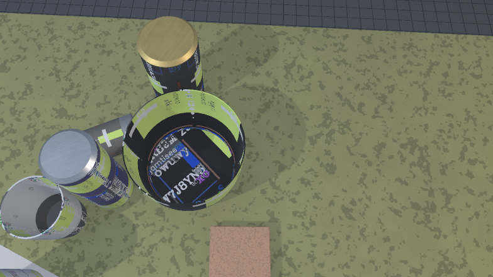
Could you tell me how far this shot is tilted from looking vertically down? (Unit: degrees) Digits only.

22

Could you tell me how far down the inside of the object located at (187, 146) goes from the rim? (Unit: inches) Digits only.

3.3

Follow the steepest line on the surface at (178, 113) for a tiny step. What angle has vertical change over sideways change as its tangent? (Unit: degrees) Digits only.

83

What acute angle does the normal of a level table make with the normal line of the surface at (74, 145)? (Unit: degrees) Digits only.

0

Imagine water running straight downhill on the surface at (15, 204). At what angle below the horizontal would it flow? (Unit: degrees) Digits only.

86

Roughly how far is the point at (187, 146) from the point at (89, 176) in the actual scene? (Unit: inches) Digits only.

6.0

